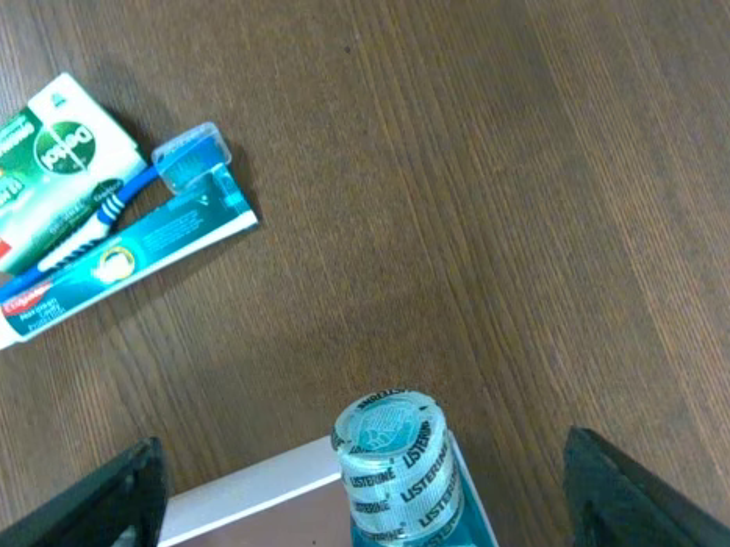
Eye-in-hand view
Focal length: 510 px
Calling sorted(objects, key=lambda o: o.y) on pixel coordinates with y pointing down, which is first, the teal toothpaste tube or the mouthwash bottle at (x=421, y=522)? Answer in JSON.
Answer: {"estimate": "the teal toothpaste tube"}
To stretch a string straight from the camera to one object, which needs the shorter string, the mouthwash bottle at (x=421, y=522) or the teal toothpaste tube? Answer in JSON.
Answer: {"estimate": "the mouthwash bottle"}
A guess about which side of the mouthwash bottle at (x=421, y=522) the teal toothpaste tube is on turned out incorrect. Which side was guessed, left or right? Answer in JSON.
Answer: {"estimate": "right"}
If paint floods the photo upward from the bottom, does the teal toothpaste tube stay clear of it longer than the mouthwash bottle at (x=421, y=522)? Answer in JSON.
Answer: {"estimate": "yes"}
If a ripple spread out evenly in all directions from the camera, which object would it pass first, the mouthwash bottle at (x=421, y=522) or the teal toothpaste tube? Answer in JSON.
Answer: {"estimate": "the mouthwash bottle"}
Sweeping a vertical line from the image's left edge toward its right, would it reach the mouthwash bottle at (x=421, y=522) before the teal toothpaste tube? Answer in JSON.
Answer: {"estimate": "no"}
